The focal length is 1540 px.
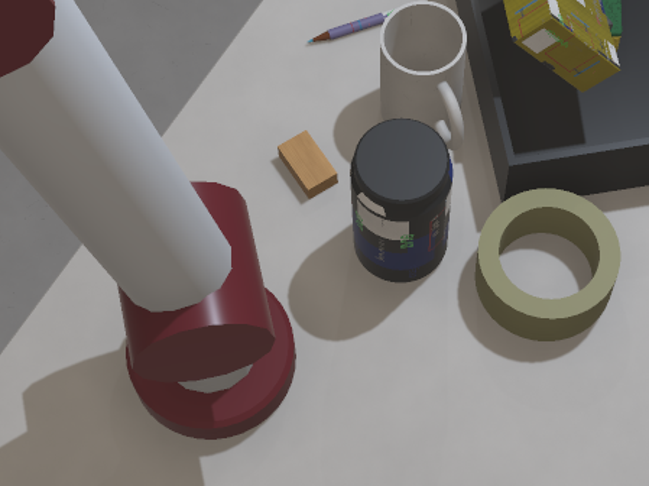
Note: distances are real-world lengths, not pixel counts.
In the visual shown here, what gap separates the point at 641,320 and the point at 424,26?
285mm

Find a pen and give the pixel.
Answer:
(353, 26)

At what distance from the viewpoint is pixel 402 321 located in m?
1.192

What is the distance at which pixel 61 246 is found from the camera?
2.103 m

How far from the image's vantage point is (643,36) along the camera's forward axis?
1285mm

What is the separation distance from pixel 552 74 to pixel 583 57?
115 millimetres

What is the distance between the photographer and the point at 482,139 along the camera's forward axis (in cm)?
125.5

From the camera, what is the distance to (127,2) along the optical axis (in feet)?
7.415

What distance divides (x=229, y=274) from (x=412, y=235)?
0.570ft

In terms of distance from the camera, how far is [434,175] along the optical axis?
1083mm

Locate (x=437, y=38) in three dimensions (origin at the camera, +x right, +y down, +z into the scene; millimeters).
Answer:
(90, -163, 1223)

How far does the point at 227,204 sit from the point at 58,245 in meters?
1.112

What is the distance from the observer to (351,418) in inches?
45.75

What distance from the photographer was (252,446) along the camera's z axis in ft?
3.794

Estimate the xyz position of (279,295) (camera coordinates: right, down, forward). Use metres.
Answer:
(-0.035, 0.041, 1.205)
